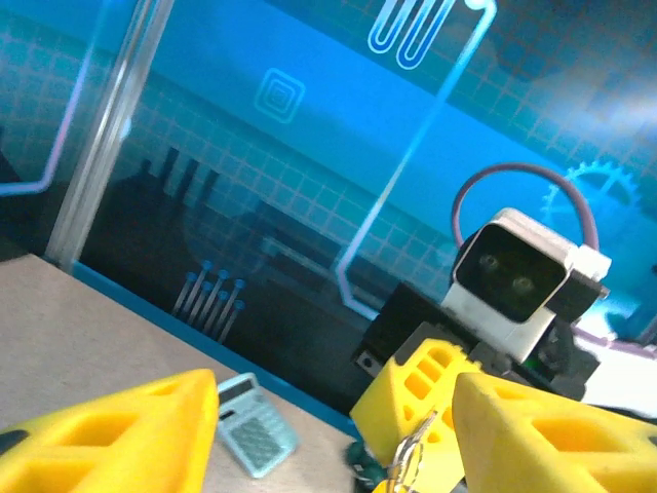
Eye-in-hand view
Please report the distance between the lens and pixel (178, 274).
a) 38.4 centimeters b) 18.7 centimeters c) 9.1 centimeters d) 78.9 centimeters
d
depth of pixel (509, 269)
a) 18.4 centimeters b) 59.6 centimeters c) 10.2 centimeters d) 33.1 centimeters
a
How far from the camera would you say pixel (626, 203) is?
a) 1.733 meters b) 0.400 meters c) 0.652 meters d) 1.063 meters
c
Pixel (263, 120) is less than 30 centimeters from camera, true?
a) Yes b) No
b
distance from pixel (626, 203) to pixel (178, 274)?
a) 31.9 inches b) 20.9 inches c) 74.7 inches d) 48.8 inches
a
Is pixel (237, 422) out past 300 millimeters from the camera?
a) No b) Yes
b
